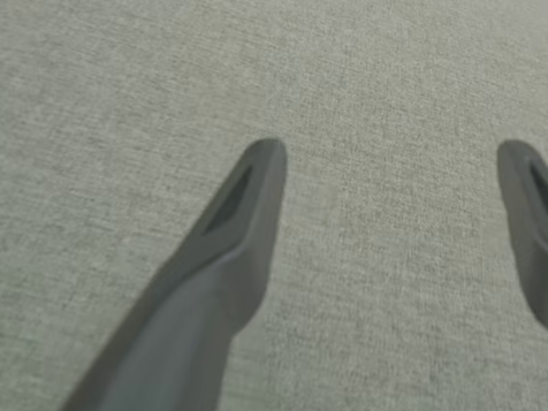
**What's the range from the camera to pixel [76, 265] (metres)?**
around 0.162 metres

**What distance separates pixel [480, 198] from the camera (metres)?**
around 0.202 metres

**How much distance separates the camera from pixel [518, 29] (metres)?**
around 0.304 metres

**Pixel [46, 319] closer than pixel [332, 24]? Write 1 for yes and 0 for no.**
1

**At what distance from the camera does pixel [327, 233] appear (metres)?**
around 0.181 metres

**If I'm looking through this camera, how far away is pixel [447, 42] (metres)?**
around 0.266 metres

